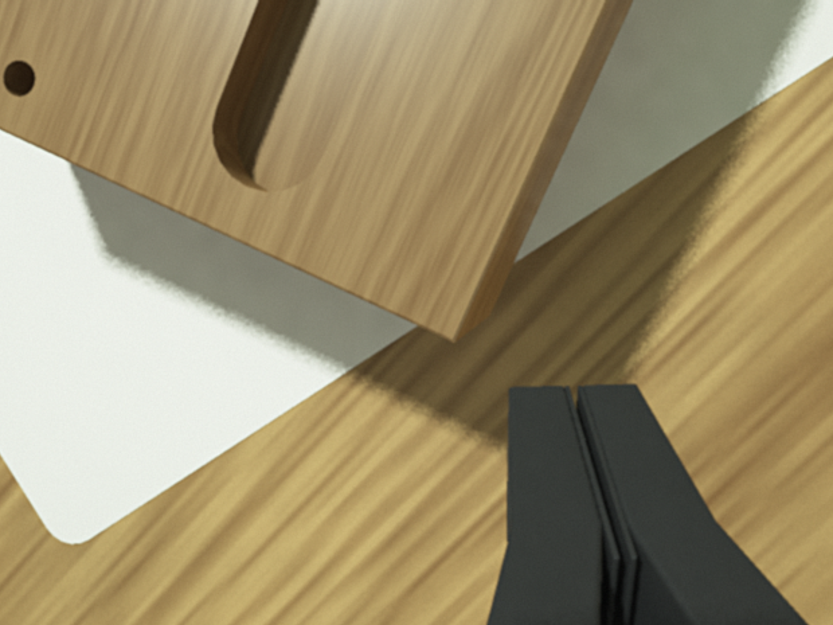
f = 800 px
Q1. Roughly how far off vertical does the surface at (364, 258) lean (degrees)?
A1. 90 deg

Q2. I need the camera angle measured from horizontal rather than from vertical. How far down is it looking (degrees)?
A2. 79 deg

